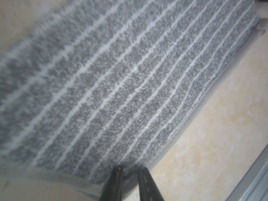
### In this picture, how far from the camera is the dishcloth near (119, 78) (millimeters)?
84

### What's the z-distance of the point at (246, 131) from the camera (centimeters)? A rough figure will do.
17

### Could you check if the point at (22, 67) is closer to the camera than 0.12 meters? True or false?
true

